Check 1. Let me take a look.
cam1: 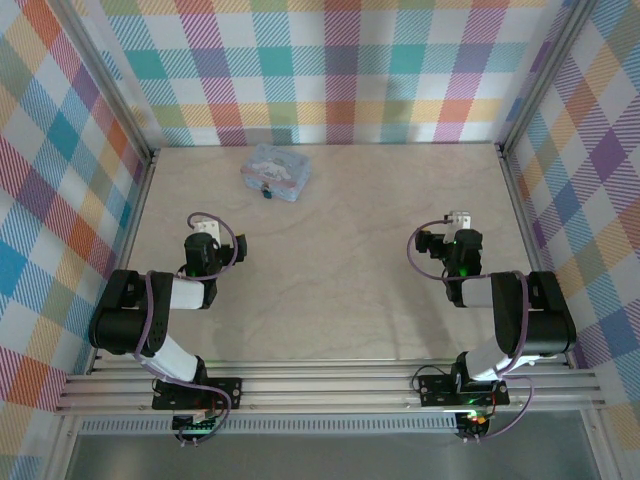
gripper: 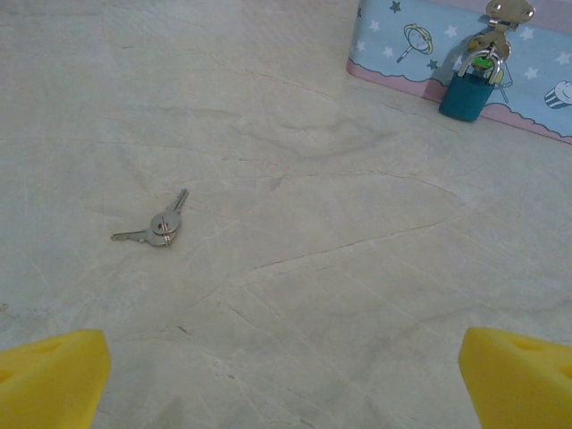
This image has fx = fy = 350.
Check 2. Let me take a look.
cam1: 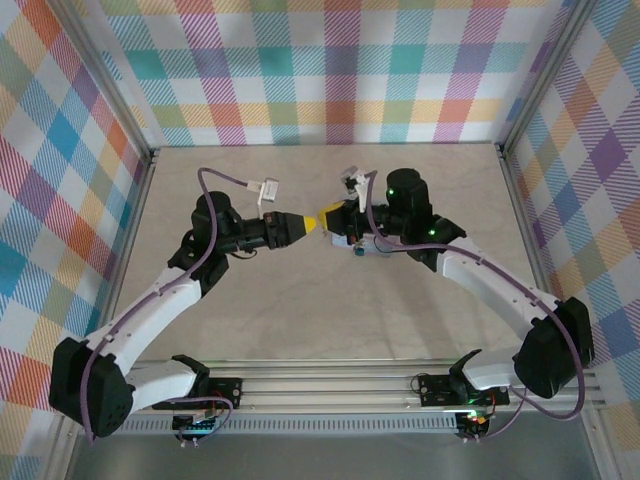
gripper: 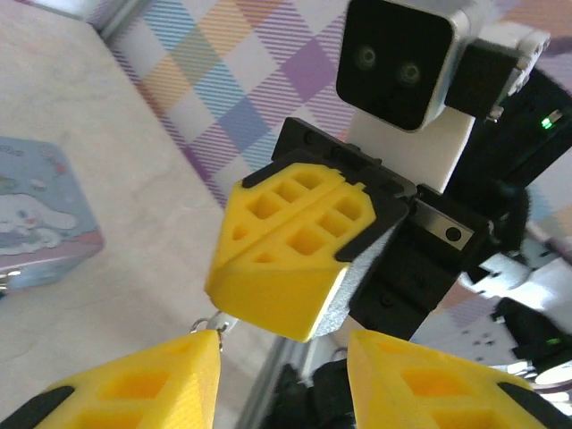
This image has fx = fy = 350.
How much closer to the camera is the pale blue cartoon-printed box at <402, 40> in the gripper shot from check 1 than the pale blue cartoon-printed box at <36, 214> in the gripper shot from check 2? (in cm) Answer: 8.7 centimetres
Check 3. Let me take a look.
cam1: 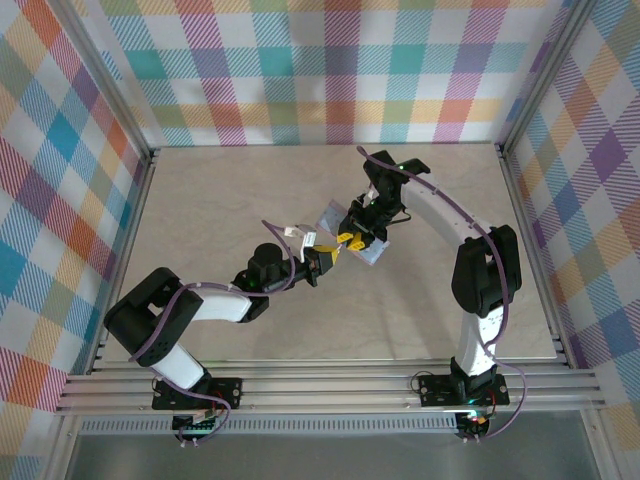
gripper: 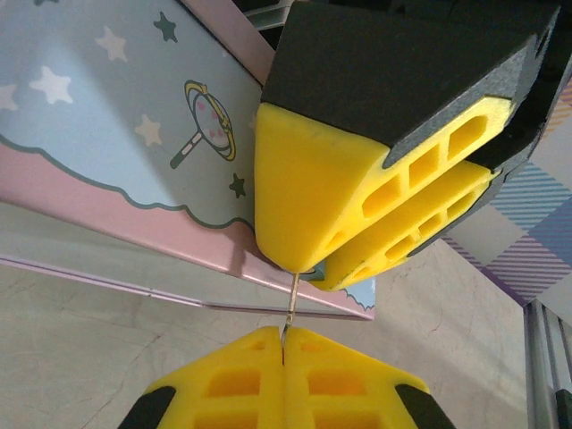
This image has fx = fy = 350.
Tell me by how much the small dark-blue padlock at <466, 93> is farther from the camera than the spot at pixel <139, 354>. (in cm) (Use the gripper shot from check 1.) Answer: around 7.7 centimetres
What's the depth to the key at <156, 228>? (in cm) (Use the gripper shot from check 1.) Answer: around 17.3 centimetres
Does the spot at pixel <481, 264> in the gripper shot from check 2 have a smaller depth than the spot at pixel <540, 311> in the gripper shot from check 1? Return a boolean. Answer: false
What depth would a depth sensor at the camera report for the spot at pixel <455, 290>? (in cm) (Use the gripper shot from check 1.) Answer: around 15.9 centimetres
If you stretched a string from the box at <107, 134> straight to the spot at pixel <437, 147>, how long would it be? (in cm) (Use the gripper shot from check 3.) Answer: around 6.7 centimetres
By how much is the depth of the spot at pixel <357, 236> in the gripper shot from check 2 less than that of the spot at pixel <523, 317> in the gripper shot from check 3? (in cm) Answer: 40.5 centimetres
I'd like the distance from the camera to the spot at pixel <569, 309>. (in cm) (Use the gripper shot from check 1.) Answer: around 15.6 centimetres
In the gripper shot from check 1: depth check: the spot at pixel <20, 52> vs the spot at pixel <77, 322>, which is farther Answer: the spot at pixel <20, 52>
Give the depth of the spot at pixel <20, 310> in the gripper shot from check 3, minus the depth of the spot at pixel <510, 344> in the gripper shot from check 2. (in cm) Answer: -21.1 centimetres
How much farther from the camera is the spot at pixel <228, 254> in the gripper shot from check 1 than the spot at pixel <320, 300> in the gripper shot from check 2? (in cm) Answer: 6.0 centimetres
